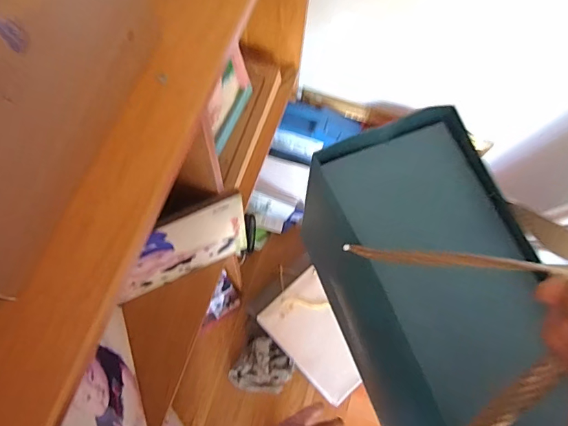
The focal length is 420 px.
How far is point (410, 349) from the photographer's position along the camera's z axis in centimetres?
32.2

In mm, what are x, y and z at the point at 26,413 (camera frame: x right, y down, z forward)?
(-179, 140, 276)

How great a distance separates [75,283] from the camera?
313 mm

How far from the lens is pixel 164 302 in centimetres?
75.7

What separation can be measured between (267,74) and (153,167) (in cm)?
59.5

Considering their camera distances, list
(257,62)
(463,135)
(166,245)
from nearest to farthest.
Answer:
(463,135) < (166,245) < (257,62)

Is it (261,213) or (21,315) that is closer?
(21,315)

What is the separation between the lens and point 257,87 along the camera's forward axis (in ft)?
2.902

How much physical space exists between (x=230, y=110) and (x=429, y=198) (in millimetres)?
530

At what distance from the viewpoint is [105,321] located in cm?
31.5

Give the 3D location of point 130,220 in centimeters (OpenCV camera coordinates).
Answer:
(-12.6, 0.7, 33.8)

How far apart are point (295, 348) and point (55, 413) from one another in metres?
0.819

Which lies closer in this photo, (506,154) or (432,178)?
(432,178)

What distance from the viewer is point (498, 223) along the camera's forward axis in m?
0.371

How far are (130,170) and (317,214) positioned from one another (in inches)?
7.58

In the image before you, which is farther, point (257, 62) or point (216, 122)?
point (257, 62)

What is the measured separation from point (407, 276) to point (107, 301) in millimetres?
233

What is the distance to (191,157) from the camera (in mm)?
534

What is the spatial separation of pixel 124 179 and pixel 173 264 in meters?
0.380

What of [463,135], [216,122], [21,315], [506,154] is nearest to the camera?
[21,315]

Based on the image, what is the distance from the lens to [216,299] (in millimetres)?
1060

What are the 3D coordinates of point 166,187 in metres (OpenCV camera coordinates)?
(-0.103, -0.022, 0.361)

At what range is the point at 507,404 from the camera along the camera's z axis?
0.890ft
